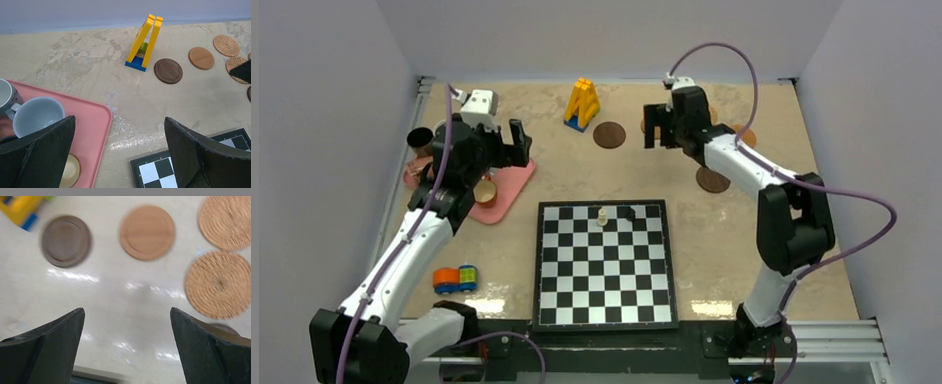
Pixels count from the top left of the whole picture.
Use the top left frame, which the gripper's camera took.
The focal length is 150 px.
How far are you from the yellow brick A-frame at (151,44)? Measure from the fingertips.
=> 11.4 in
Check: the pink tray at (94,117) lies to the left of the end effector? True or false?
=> true
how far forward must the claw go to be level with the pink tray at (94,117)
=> 5.2 in
